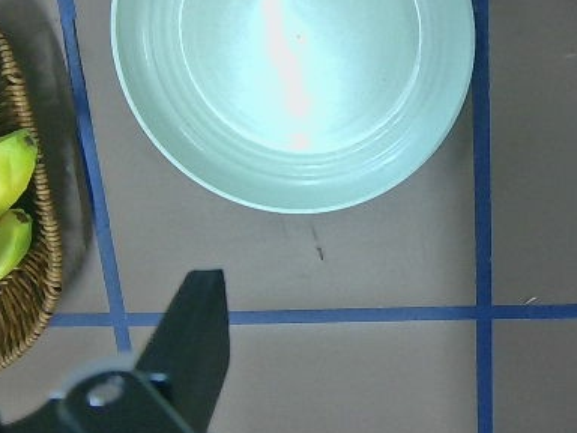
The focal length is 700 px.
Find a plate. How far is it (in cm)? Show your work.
Location: (292, 21)
Endpoints: (111, 30), (474, 30)
Size in the image = 474 - 111 = 363 px
True size ≈ 19.4 cm
Distance from the camera = focal length · true size / size in the image = 700 · 19.4 / 363 = 37.4 cm
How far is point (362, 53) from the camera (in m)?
0.39
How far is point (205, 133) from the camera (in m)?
0.40
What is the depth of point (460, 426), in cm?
46.8
